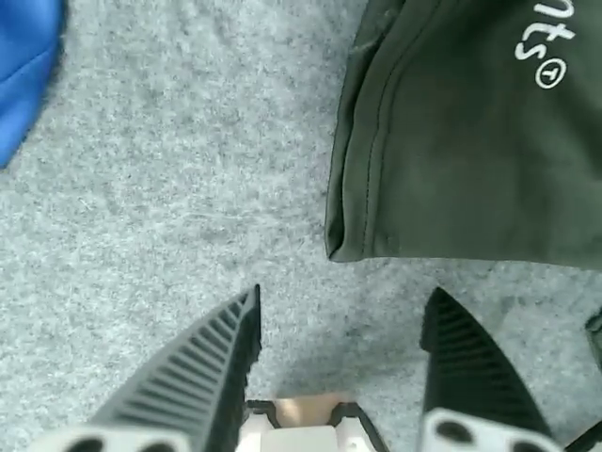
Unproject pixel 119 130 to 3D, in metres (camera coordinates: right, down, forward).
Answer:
(-0.067, -0.036, 0.165)

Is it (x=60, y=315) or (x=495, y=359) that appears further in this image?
(x=60, y=315)

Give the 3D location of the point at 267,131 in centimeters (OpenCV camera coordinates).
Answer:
(-1.0, -3.7, 16.8)

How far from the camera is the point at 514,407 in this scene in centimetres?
8.0

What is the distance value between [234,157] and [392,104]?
0.213 feet

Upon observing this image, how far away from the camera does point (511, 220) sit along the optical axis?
0.185 meters

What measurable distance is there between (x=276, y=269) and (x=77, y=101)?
104mm

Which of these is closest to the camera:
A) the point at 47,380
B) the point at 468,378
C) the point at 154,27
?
the point at 468,378

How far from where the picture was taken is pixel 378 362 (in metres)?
0.222

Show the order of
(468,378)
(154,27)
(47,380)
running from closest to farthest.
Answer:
(468,378) → (154,27) → (47,380)

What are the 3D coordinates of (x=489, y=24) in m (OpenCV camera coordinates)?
(0.069, -0.070, 0.151)

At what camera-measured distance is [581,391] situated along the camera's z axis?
0.873 ft

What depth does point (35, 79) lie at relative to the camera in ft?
0.473

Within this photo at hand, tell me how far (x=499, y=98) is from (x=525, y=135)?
1.9 centimetres

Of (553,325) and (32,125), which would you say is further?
(553,325)

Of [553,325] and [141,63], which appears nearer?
[141,63]

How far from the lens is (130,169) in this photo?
170 mm

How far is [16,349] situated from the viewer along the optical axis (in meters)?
0.201

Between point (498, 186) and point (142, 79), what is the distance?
0.147 meters

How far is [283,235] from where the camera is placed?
0.616ft

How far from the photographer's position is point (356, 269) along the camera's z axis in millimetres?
197

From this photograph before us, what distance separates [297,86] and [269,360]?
0.133 m

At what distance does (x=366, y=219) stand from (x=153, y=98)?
0.097m
